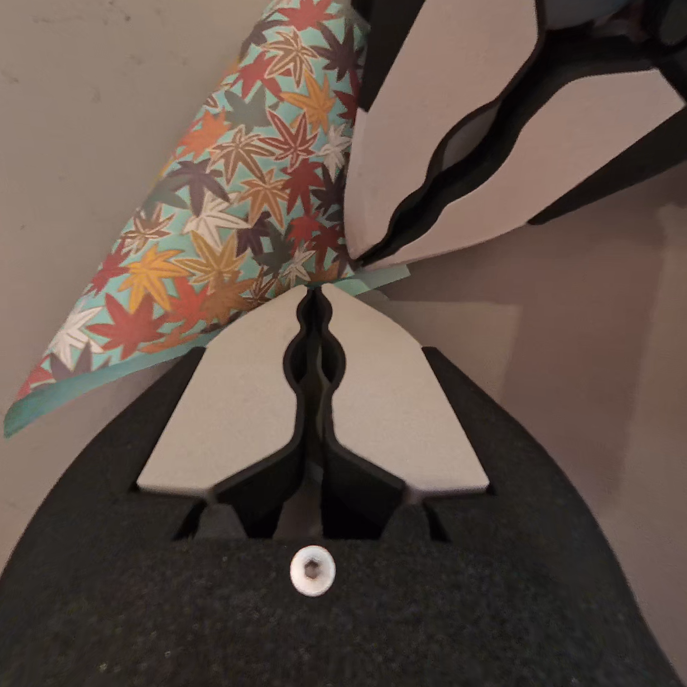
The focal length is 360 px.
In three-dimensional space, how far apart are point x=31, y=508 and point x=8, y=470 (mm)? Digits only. 17
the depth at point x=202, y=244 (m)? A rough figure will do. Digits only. 0.10
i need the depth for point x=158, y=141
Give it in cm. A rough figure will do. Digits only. 15
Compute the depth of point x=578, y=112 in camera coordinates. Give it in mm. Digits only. 86
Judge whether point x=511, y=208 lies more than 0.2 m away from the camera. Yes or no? no
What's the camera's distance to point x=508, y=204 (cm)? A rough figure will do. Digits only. 11
